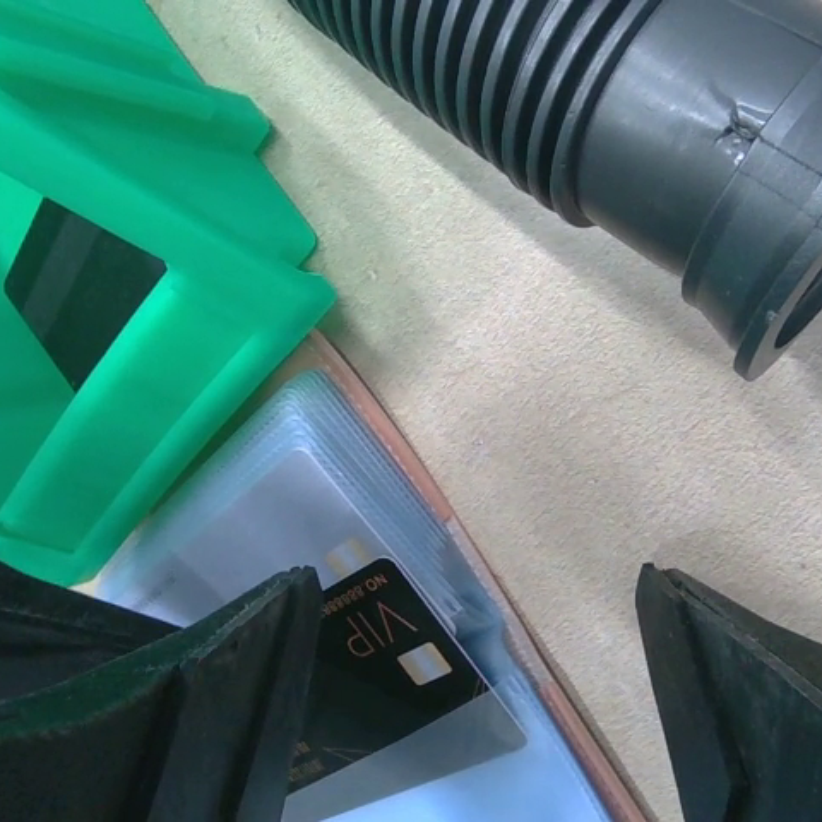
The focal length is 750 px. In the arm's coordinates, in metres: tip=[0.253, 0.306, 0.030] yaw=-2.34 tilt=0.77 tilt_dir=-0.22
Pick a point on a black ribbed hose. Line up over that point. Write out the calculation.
Black ribbed hose: pixel (732, 129)
Going straight down, the gripper lands at: (525, 524)
Gap right in the picture ≈ 0.049 m
Gap up in the picture ≈ 0.071 m
Picture right, in the arm's axes = (cos(yaw), sin(yaw)) = (cos(-2.34), sin(-2.34)) = (-0.696, -0.718)
Picture up, in the arm's axes = (-sin(yaw), cos(yaw)) = (0.718, -0.696)
Move = gap right × picture right + gap up × picture up = 0.049 × (-0.696, -0.718) + 0.071 × (0.718, -0.696) = (0.017, -0.085) m
New position = tip + move = (0.253, 0.306) + (0.017, -0.085) = (0.270, 0.221) m
Length of the move = √(0.017² + (-0.085)²) = 0.087 m
Lined up to begin with (within 0.02 m)? 0.087 ≥ 0.02, so no
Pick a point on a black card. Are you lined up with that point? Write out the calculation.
Black card: pixel (394, 677)
Going straight down, the gripper lands at: (525, 524)
Gap right in the picture ≈ -0.025 m
Gap up in the picture ≈ -0.035 m
Picture right, in the arm's axes = (cos(yaw), sin(yaw)) = (cos(-2.34), sin(-2.34)) = (-0.696, -0.718)
Picture up, in the arm's axes = (-sin(yaw), cos(yaw)) = (0.718, -0.696)
Move = gap right × picture right + gap up × picture up = -0.025 × (-0.696, -0.718) + (-0.035) × (0.718, -0.696) = (-0.008, 0.042) m
New position = tip + move = (0.253, 0.306) + (-0.008, 0.042) = (0.245, 0.348) m
Length of the move = √((-0.008)² + 0.042²) = 0.043 m
Lined up (within 0.02 m)? 0.043 ≥ 0.02, so no
